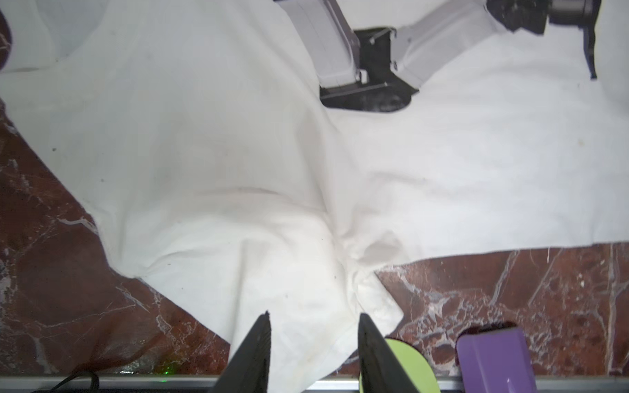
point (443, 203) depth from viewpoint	8.1 inches.
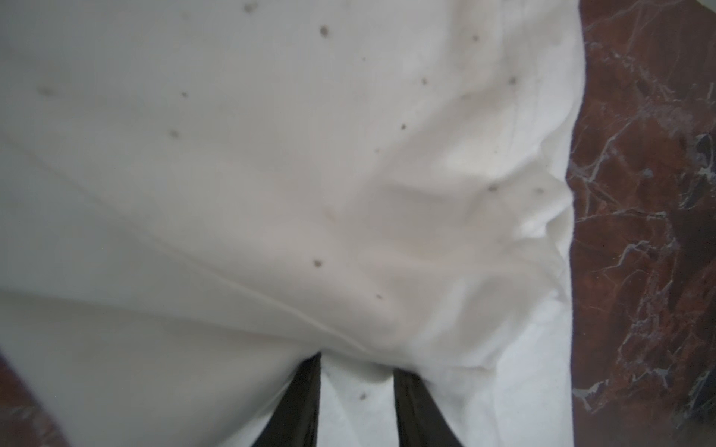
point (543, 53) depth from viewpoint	4.0 inches.
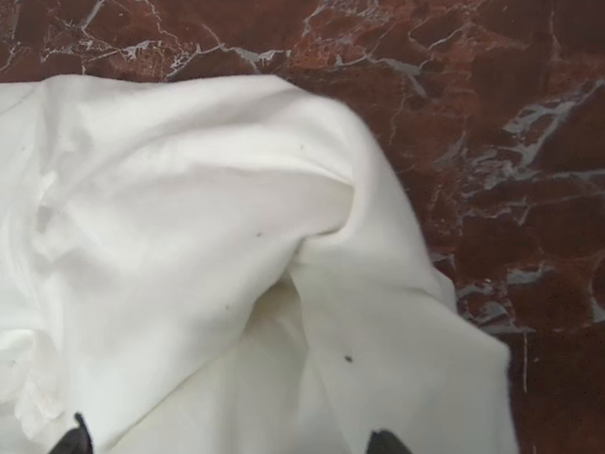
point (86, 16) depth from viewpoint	11.2 inches.
